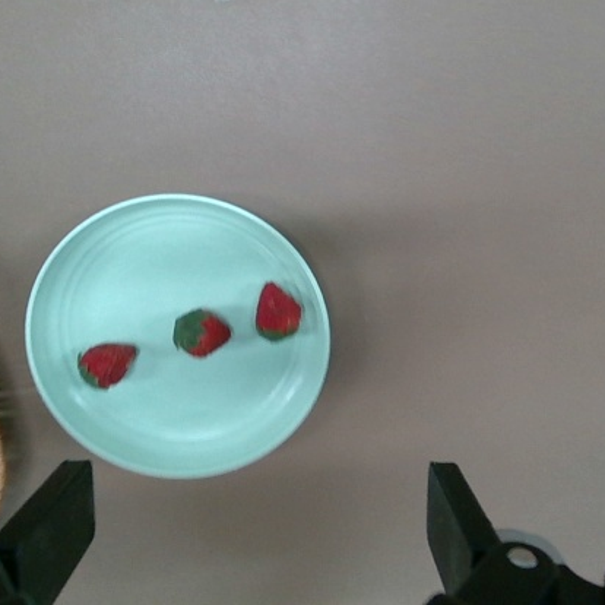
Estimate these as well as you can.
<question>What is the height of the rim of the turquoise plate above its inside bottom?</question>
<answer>~2.2 centimetres.</answer>
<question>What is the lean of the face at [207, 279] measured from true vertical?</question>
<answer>~89 deg.</answer>
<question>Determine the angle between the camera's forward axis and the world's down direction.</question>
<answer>~18 deg.</answer>
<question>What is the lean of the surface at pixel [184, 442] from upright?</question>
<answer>~62 deg.</answer>
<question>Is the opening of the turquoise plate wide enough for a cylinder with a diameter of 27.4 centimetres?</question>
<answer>No.</answer>
